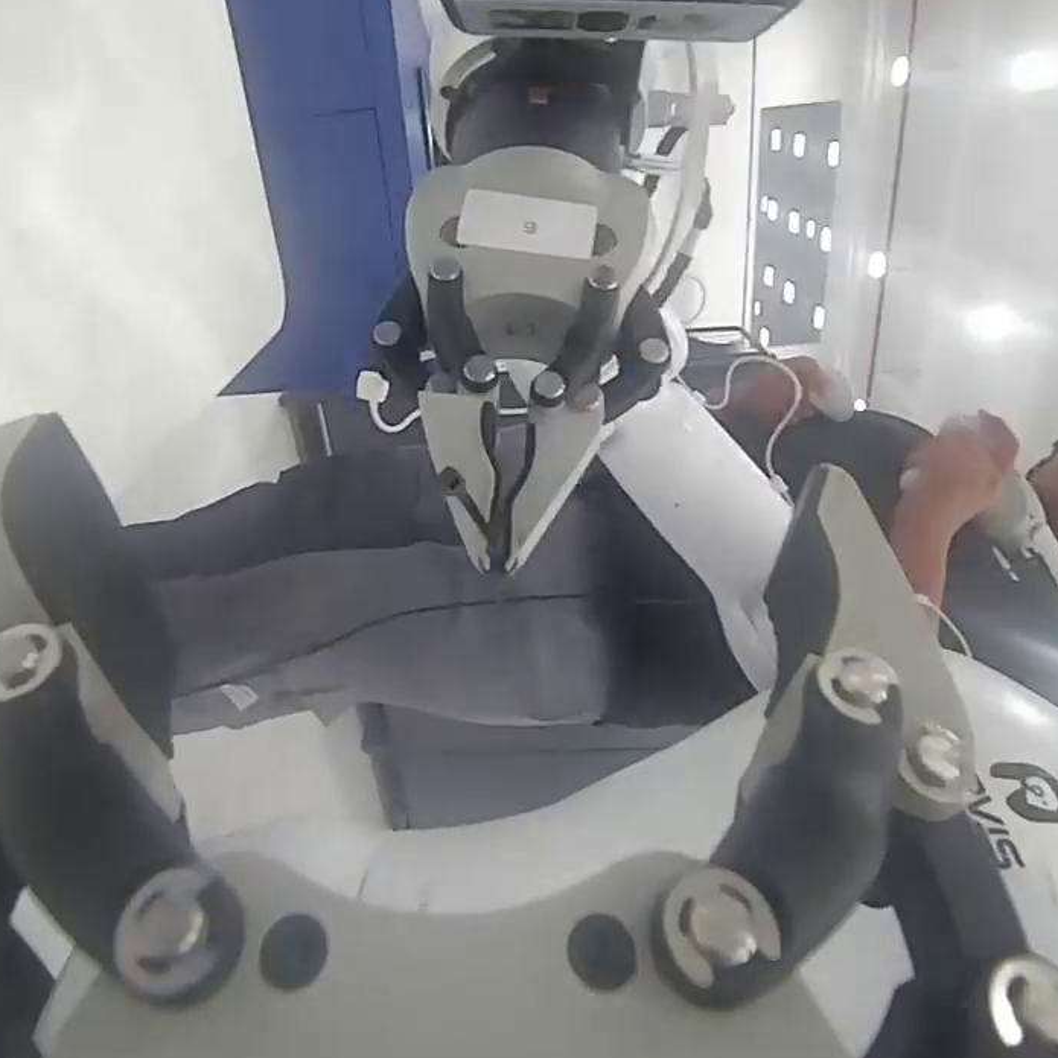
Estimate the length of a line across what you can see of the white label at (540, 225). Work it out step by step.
True size ≈ 3.8 cm
Edges: (460, 215), (595, 232)
Size in the image = √((595 - 460)² + (232 - 215)²) = 136 px
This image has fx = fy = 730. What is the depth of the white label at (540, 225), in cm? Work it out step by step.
Depth = focal length · true size / size in the image = 730 · 3.8 / 136 = 20.4 cm
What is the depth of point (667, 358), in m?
0.201
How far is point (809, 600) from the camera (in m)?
0.102
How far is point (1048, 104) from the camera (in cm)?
519.6
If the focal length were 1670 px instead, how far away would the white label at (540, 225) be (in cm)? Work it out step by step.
Depth = focal length · true size / size in the image = 1670 · 3.8 / 136 = 46.7 cm
